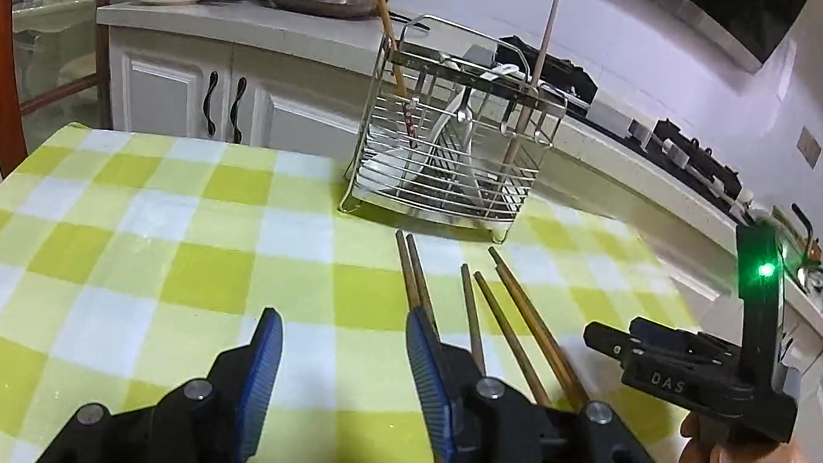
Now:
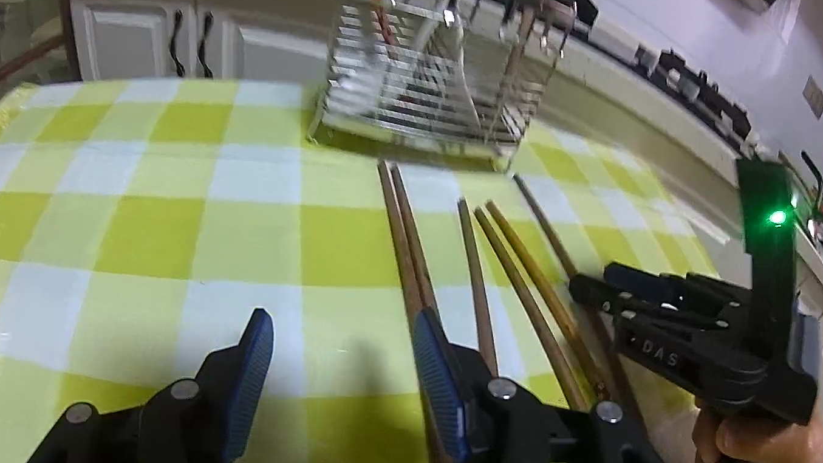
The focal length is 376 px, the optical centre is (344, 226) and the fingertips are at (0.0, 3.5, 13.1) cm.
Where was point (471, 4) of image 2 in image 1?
[480, 98]
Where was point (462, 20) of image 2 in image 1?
[472, 115]
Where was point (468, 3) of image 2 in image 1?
[478, 97]
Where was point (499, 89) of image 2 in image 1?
[500, 172]
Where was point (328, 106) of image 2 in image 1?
[358, 182]
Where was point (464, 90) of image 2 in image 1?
[471, 173]
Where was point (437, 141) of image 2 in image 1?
[446, 215]
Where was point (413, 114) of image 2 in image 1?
[427, 192]
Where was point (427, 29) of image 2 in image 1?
[443, 121]
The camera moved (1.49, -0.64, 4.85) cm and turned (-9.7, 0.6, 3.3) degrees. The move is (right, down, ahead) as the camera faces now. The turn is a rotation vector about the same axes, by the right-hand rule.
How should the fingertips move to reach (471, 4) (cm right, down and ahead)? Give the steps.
Match in image 1: (480, 98)
Lens distortion: too large to triangulate
Depth ≈ 18.9 cm
Right of the camera ≈ 7.6 cm
Down from the camera ≈ -13.4 cm
From the fingertips = (right, down, depth) − fingertips = (7.6, -13.4, 18.9) − (0.0, 3.5, 13.1) = (7.6, -16.9, 5.8) cm
Would closing now pinch that exact spot? no
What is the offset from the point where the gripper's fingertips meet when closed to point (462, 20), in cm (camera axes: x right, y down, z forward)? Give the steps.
Match in image 1: (472, 115)
Lens distortion: too large to triangulate
Depth ≈ 18.9 cm
Right of the camera ≈ 6.9 cm
Down from the camera ≈ -12.1 cm
From the fingertips = (right, down, depth) − fingertips = (6.9, -12.1, 18.9) − (0.0, 3.5, 13.1) = (6.9, -15.6, 5.8) cm
Would closing now pinch that exact spot? no
